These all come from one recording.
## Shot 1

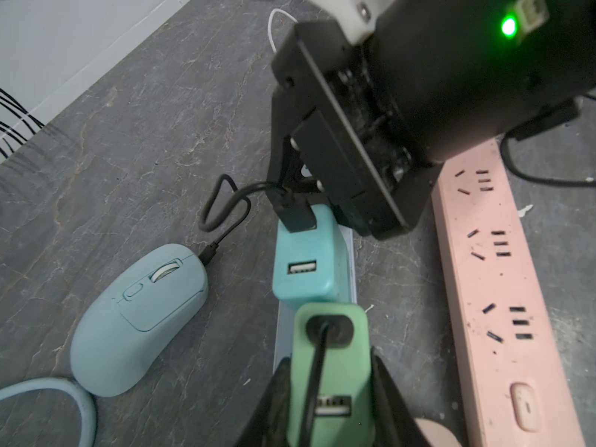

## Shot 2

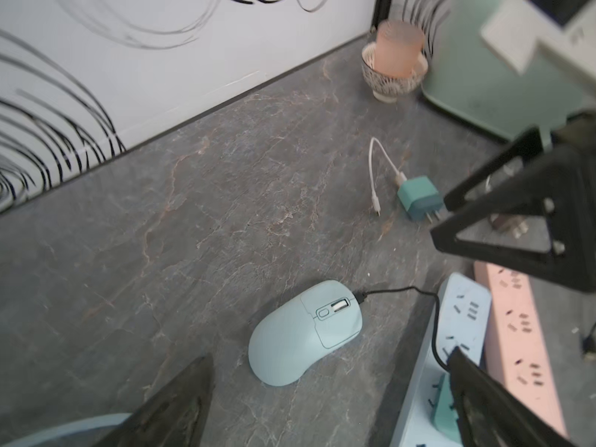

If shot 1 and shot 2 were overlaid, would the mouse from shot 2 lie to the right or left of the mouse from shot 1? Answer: right
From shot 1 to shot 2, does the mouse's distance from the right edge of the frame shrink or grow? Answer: shrink
